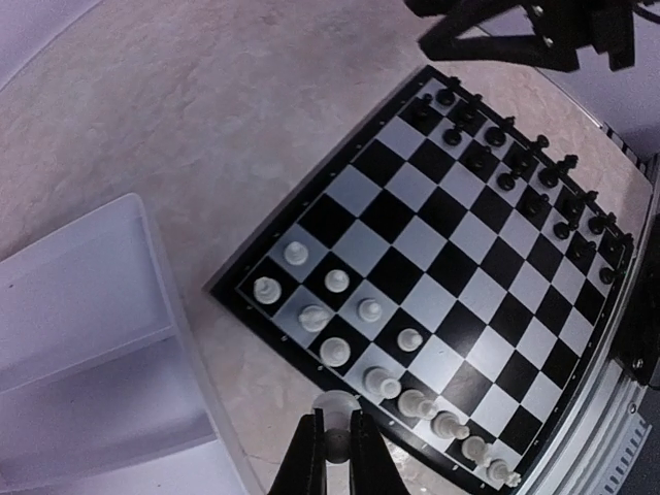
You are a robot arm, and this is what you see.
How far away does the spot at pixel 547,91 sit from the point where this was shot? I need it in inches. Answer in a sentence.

The photo places the spot at pixel 547,91 at a depth of 13.5 in.

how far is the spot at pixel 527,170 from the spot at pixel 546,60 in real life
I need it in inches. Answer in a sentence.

The segment joining the spot at pixel 546,60 and the spot at pixel 527,170 has a length of 6.8 in.

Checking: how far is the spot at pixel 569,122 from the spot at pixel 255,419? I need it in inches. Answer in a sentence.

distance from the spot at pixel 569,122 to the spot at pixel 255,419 is roughly 16.9 in

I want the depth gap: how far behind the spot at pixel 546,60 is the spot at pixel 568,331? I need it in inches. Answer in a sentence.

The camera's distance to the spot at pixel 568,331 is greater than its distance to the spot at pixel 546,60 by 4.7 in.

